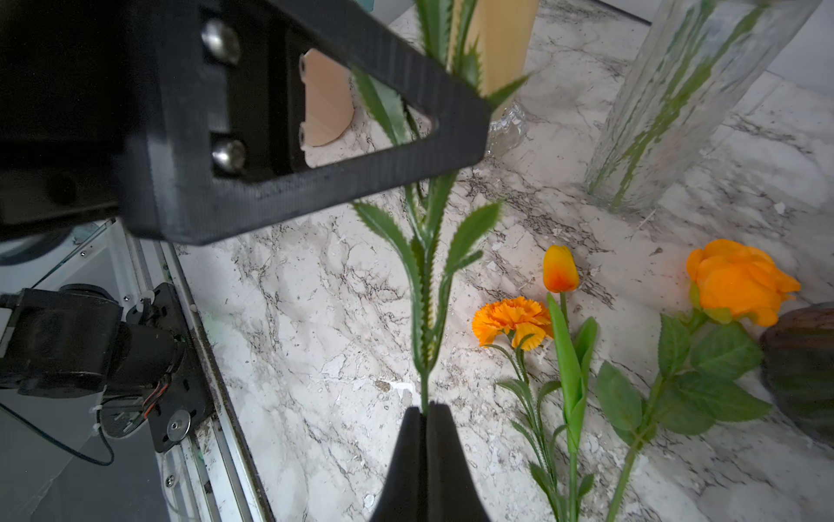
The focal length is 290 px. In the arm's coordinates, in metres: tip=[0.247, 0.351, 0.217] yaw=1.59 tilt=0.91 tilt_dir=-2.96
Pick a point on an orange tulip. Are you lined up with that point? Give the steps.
Orange tulip: at (560, 269)
Where the gripper would land if it went straight down: (465, 412)
Offset right in the picture ≈ 0.097 m
Offset up in the picture ≈ 0.113 m
Picture right, in the arm's axes = (cos(yaw), sin(yaw)) = (cos(1.59), sin(1.59)) = (-0.019, 1.000)
Picture up, in the arm's axes = (-sin(yaw), cos(yaw)) = (-1.000, -0.019)
Move = offset right × picture right + offset up × picture up = 0.097 × (-0.019, 1.000) + 0.113 × (-1.000, -0.019) = (-0.115, 0.095) m
Target = tip + move = (0.247, 0.351) + (-0.115, 0.095) = (0.132, 0.446) m
Distance to move = √((-0.115)² + 0.095²) = 0.149 m
Lined up (within 0.02 m)? 0.149 ≥ 0.02, so no
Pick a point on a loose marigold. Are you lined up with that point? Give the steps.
Loose marigold: at (511, 319)
Where the gripper would land if it went straight down: (465, 412)
Offset right in the picture ≈ 0.048 m
Offset up in the picture ≈ 0.071 m
Picture right, in the arm's axes = (cos(yaw), sin(yaw)) = (cos(1.59), sin(1.59)) = (-0.019, 1.000)
Picture up, in the arm's axes = (-sin(yaw), cos(yaw)) = (-1.000, -0.019)
Move = offset right × picture right + offset up × picture up = 0.048 × (-0.019, 1.000) + 0.071 × (-1.000, -0.019) = (-0.072, 0.047) m
Target = tip + move = (0.247, 0.351) + (-0.072, 0.047) = (0.175, 0.398) m
Distance to move = √((-0.072)² + 0.047²) = 0.086 m
Lined up (within 0.02 m)? 0.086 ≥ 0.02, so no
